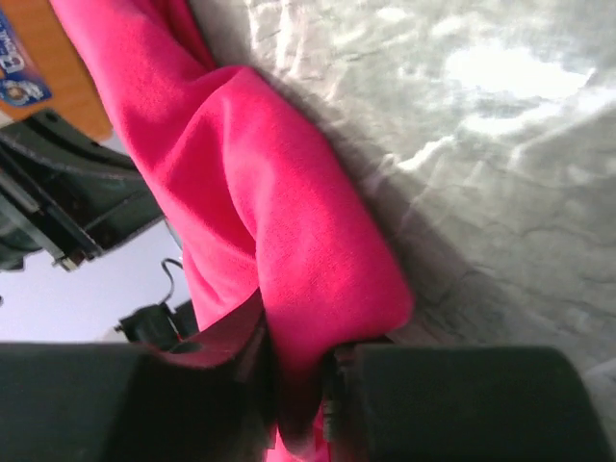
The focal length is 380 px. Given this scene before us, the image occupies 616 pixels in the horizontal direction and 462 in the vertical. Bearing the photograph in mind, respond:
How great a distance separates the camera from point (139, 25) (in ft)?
0.40

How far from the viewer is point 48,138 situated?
24.4 centimetres

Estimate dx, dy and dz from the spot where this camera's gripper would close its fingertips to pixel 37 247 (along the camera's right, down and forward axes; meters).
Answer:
(-0.200, -0.005, 0.127)

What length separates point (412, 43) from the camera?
67mm

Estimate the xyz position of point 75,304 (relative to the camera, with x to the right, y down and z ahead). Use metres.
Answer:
(-0.520, 0.164, 0.811)

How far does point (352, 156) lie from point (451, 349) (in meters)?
0.07

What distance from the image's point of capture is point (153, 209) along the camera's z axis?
27.0 centimetres

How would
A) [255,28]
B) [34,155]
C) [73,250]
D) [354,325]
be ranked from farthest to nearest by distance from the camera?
[73,250], [34,155], [255,28], [354,325]

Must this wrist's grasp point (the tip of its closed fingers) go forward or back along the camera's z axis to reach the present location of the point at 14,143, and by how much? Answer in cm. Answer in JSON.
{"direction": "forward", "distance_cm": 7.7}

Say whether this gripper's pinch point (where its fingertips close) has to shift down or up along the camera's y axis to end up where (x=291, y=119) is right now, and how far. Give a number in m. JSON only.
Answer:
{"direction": "up", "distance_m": 0.049}

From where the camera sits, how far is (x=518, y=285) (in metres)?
0.07

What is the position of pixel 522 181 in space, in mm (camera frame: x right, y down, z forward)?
(34, -8, 62)

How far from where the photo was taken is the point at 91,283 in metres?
0.81

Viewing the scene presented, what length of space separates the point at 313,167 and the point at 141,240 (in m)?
0.82

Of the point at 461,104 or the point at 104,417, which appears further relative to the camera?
the point at 461,104

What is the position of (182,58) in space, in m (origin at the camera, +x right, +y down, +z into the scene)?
(-0.044, -0.057, 0.124)

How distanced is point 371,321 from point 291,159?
0.04m

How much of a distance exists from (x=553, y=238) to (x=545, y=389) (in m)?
0.04

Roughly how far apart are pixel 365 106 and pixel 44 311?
3.044 ft

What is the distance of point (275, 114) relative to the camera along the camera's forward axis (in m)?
0.10

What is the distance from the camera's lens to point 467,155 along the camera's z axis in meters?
0.07

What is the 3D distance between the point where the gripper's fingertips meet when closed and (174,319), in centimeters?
50.1

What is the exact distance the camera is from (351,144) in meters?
0.10

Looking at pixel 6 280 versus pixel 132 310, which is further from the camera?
pixel 132 310

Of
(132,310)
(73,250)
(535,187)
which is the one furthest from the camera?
(132,310)

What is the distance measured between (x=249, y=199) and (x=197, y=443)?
0.07m

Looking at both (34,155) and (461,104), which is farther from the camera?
(34,155)
